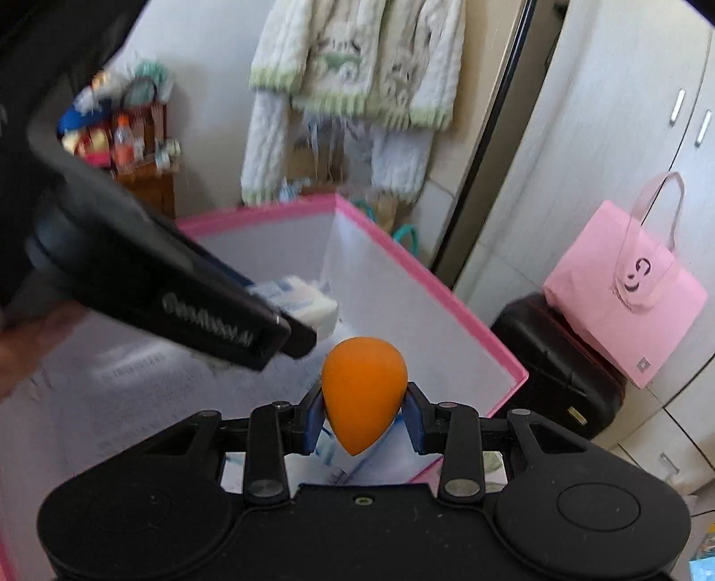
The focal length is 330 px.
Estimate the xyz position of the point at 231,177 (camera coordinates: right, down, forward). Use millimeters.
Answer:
(-577, -615, 1300)

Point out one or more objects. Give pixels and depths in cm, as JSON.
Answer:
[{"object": "orange sponge", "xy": [362, 393], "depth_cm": 12.4}]

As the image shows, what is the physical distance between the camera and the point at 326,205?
25.8cm

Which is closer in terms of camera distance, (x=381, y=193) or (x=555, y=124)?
(x=555, y=124)

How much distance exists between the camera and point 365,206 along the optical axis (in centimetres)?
96.3

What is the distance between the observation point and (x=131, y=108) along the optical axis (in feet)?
2.45

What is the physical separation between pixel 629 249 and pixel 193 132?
146.3 cm

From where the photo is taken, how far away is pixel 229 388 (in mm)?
240

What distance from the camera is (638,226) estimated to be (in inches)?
19.06

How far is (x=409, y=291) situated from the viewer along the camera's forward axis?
0.23m

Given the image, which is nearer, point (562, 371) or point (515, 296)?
point (562, 371)

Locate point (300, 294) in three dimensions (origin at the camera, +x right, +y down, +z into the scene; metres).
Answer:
(-0.034, -0.012, 0.183)

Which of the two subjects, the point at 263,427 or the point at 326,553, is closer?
the point at 326,553

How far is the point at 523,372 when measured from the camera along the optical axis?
174 mm

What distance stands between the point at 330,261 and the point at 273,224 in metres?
0.07

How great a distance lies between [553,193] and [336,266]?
2.111ft

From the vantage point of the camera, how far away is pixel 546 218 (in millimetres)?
693

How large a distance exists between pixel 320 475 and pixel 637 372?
64.2 centimetres
